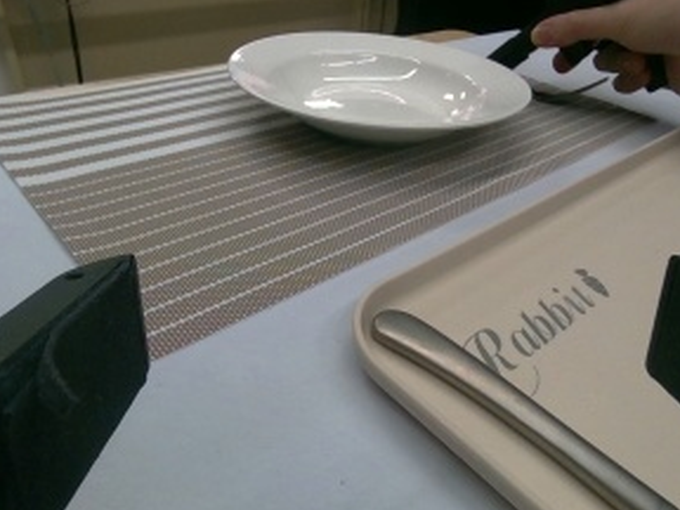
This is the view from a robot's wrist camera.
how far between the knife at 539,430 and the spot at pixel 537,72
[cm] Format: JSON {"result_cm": 46.7}
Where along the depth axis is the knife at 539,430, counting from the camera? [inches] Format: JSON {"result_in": 6.3}
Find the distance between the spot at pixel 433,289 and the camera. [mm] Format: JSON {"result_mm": 220}
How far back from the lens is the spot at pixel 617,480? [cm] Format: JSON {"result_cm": 14.5}
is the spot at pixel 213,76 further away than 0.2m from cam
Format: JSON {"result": true}
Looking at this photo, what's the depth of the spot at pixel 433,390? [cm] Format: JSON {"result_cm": 17.4}
